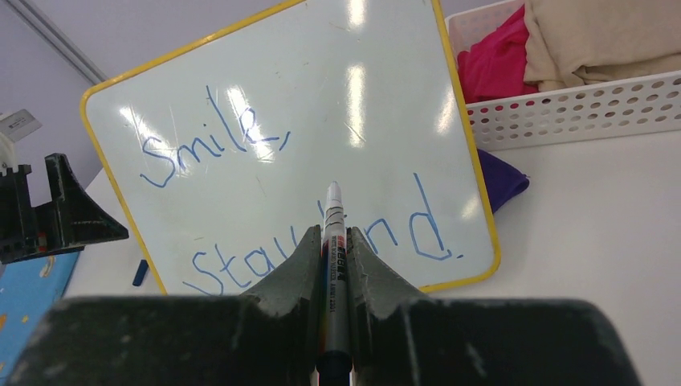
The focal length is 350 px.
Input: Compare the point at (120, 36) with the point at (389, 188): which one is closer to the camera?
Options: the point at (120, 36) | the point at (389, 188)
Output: the point at (389, 188)
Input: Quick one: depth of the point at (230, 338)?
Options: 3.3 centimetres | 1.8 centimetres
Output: 3.3 centimetres
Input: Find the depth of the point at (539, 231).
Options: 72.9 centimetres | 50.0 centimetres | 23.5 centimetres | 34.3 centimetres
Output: 34.3 centimetres
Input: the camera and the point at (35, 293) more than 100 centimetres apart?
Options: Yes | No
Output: No
